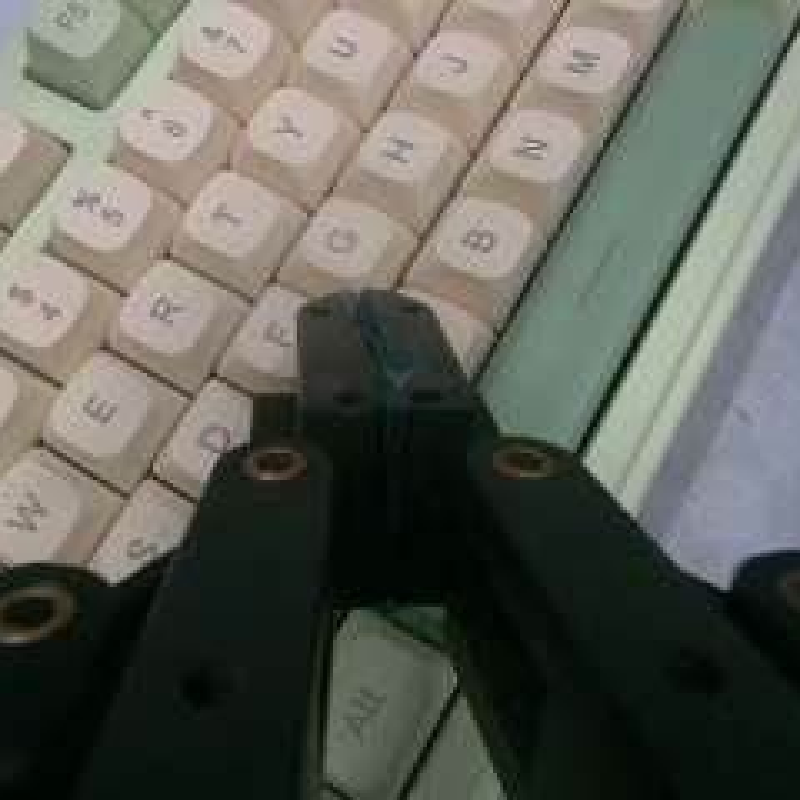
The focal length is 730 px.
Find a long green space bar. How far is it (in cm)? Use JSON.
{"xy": [631, 251], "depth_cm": 11.0}
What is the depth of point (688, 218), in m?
0.114
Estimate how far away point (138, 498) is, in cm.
10.8
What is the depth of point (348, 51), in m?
0.126
